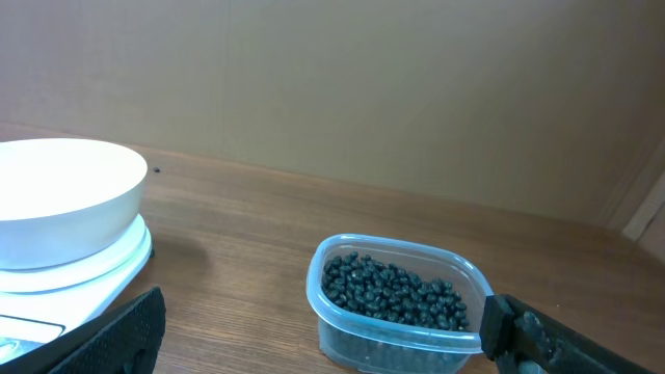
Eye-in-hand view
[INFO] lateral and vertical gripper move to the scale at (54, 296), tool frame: 9.1 inches left, 5.1 inches down.
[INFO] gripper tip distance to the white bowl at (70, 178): 16.0 inches.
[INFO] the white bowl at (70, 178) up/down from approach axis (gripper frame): 3.0 inches down.
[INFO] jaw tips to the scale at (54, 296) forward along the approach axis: 5.6 inches.
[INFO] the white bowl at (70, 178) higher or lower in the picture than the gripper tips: Higher.
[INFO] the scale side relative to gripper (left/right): Left.
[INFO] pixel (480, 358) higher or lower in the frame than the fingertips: Lower.
